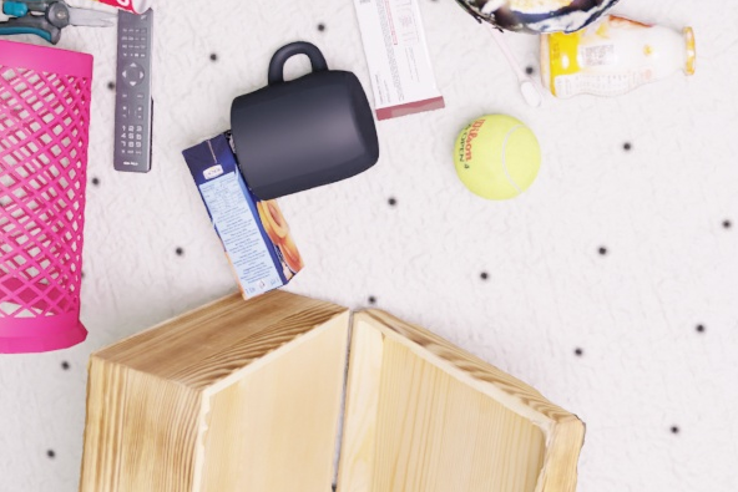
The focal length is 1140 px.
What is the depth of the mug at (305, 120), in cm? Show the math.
Edge pixels: (279, 47), (323, 186)
Physical size ≈ 11.3 cm
Size in pixels = √((323 − 279)² + (186 − 47)²) = 146 px
Distance from the camera = focal length × physical size ÷ size in pixels = 1140 × 11.3 ÷ 146 = 88.2 cm
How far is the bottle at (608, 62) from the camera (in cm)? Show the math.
Edge pixels: (540, 74), (694, 33)
Physical size ≈ 11.6 cm
Size in pixels = √((694 − 540)² + (74 − 33)²) = 159 px
Distance from the camera = focal length × physical size ÷ size in pixels = 1140 × 11.6 ÷ 159 = 83.2 cm
